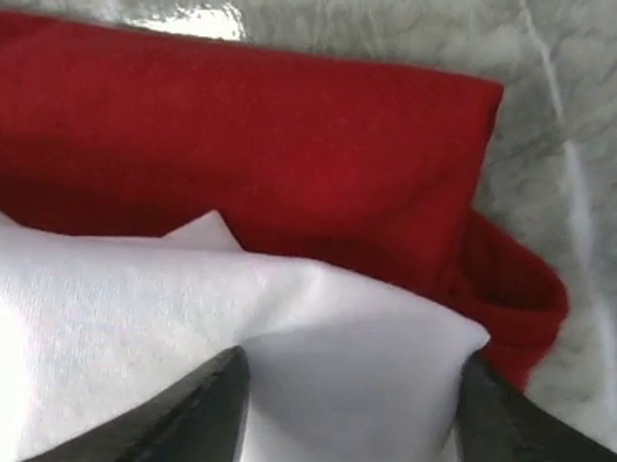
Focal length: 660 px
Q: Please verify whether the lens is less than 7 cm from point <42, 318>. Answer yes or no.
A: No
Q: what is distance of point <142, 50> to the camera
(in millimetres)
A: Depth: 161 mm.
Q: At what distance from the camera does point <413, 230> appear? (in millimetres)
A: 151 mm or so.
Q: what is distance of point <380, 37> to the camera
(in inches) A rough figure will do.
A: Point <380, 37> sits about 7 in away.
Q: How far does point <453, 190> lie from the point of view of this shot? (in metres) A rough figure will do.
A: About 0.15 m from the camera.
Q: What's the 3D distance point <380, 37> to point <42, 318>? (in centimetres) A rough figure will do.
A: approx 10 cm
